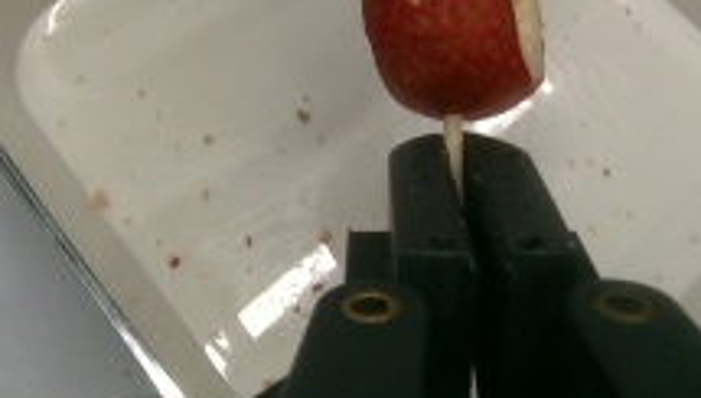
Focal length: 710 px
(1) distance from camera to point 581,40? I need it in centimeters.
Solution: 16.0
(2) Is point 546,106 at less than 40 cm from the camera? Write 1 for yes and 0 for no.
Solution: 1
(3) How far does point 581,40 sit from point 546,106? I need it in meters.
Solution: 0.021
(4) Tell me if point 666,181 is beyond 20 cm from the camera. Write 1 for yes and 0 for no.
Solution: 0
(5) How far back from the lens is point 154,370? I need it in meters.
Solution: 0.100
